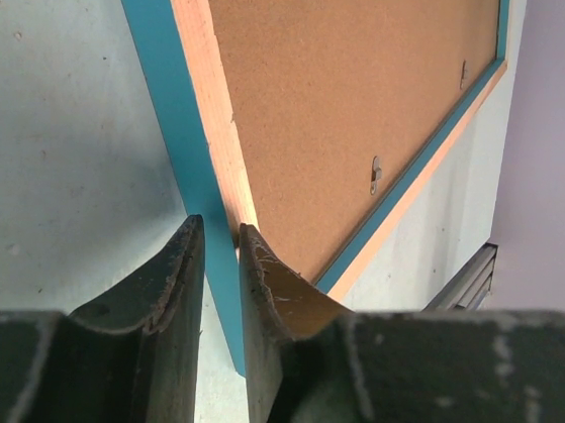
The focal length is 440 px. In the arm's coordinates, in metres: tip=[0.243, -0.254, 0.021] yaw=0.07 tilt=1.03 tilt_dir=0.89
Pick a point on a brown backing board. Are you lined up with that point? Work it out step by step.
Brown backing board: at (353, 19)
Where the gripper would land if lowered vertically: (214, 232)
Offset right in the picture ≈ 0.108 m
Offset up in the picture ≈ 0.084 m
Picture right, in the arm's axes = (cos(yaw), sin(yaw)) = (cos(0.07), sin(0.07)) = (0.998, 0.070)
Picture up, in the arm's axes = (-sin(yaw), cos(yaw)) = (-0.070, 0.998)
Move = offset right * picture right + offset up * picture up = 0.108 * (0.998, 0.070) + 0.084 * (-0.070, 0.998) = (0.102, 0.091) m
Goal = tip + move = (0.243, -0.254) + (0.102, 0.091) = (0.345, -0.163) m
Length of the move = sqrt(0.102^2 + 0.091^2) = 0.137 m
Lined up (within 0.02 m)? 0.137 >= 0.02, so no
